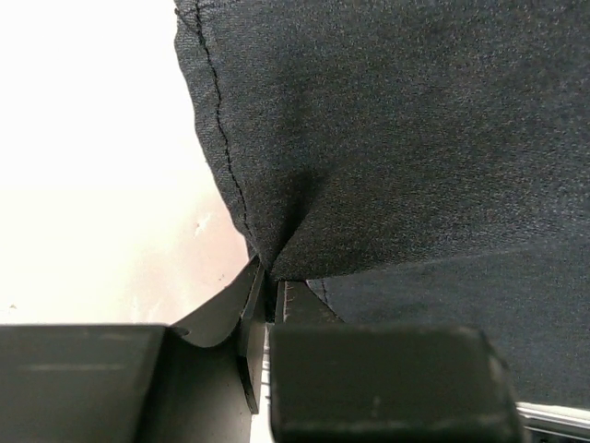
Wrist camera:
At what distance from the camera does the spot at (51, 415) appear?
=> About 0.029 m
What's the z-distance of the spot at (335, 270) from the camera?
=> About 0.126 m
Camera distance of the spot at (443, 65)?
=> About 0.112 m
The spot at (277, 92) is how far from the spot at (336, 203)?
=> About 0.042 m
